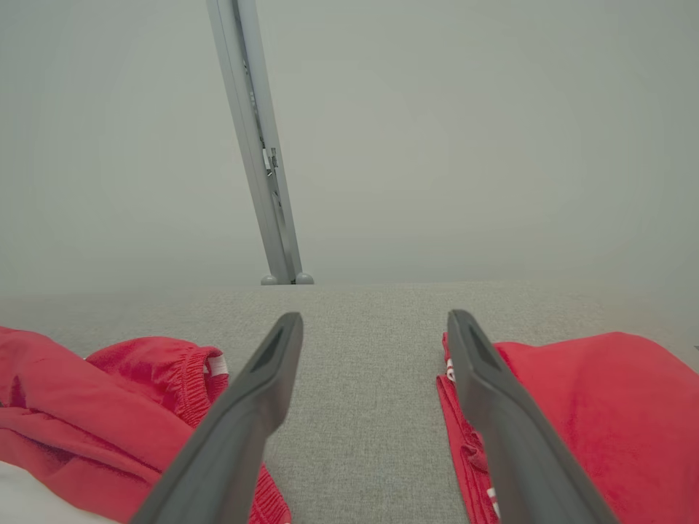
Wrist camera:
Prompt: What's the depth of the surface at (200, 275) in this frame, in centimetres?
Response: It's 82.1 centimetres away.

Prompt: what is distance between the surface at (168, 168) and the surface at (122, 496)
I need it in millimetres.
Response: My estimate is 649 millimetres.

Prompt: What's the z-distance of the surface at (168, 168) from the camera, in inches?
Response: The camera is 28.5 inches from the surface at (168, 168).

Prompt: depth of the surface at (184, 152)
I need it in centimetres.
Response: Maybe 70.6 centimetres.

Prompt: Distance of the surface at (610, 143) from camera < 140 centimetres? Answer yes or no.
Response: Yes.

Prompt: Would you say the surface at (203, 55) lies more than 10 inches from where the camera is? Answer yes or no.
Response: Yes.

